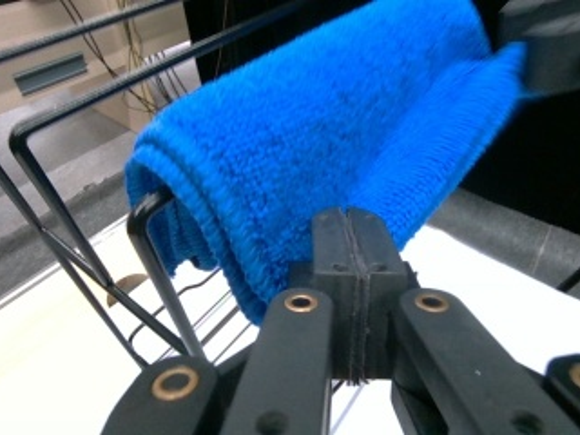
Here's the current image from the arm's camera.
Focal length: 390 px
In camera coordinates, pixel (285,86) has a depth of 113 mm.
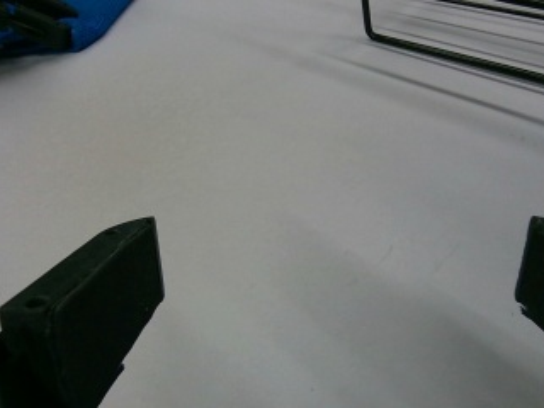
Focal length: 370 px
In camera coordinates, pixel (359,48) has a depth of 229 mm.
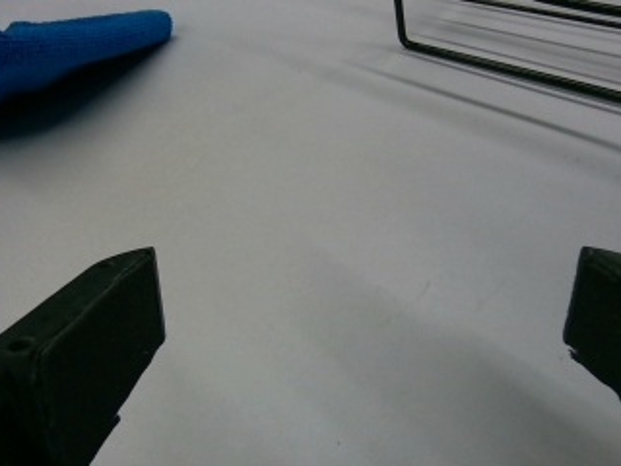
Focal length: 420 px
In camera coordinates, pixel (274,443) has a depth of 129 mm.
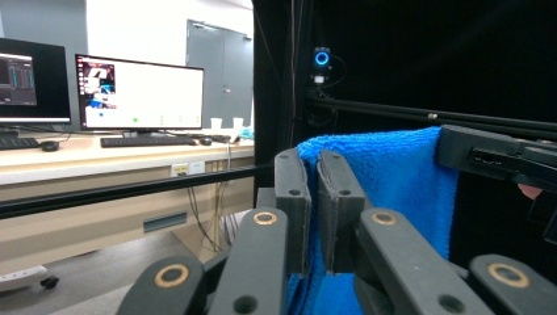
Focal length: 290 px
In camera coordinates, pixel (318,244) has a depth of 93 mm.
